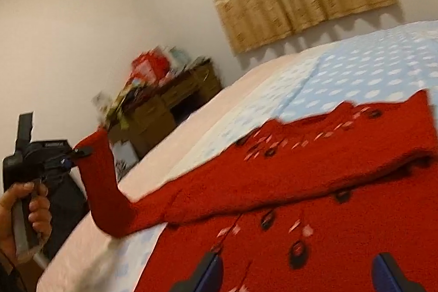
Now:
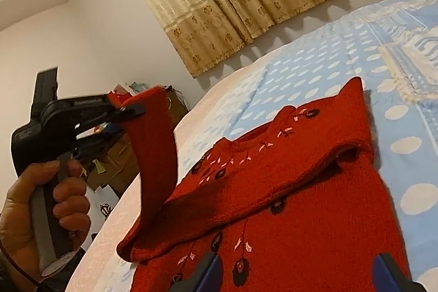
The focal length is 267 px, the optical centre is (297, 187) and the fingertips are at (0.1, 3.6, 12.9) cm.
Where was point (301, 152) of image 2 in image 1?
[365, 149]
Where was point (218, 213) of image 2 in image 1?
[268, 191]
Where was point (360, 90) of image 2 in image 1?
[426, 103]
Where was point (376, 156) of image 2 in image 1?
out of view
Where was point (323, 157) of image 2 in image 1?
[394, 159]
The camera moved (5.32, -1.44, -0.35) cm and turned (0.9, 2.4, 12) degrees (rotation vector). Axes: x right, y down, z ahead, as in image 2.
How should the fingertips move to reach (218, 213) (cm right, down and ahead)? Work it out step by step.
In image 1: (268, 191)
Lens distortion: too large to triangulate
Depth ≈ 30.3 cm
Right of the camera ≈ -9.3 cm
Down from the camera ≈ 3.0 cm
From the fingertips = (right, down, depth) - fingertips = (-9.3, 3.0, 30.3) - (0.1, 3.6, 12.9) = (-9.4, -0.6, 17.4) cm
If I closed now, would that point be between the fingertips? no
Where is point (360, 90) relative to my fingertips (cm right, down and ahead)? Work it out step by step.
In image 1: (426, 103)
Lens distortion: too large to triangulate
Depth ≈ 32.6 cm
Right of the camera ≈ 8.3 cm
Down from the camera ≈ -12.7 cm
From the fingertips = (right, down, depth) - fingertips = (8.3, -12.7, 32.6) - (0.1, 3.6, 12.9) = (8.2, -16.3, 19.7) cm
If I closed now, would that point be between the fingertips? no
